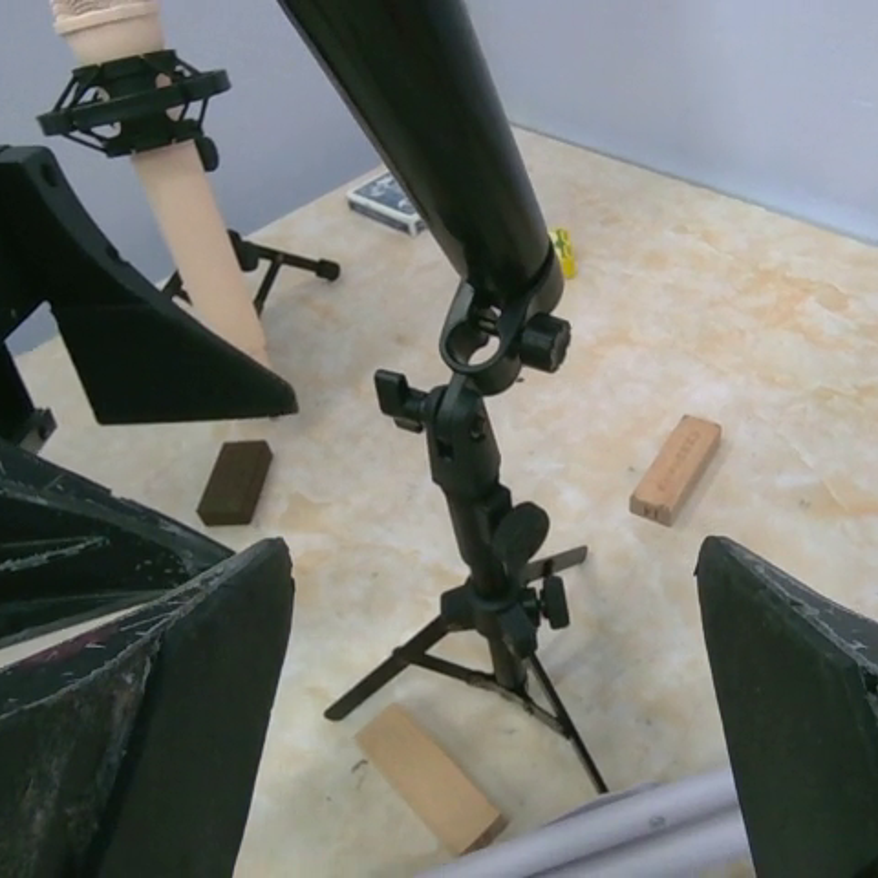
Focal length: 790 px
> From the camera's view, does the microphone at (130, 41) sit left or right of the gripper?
left
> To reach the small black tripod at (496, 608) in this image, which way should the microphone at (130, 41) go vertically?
down
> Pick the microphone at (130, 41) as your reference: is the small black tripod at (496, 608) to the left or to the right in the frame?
right
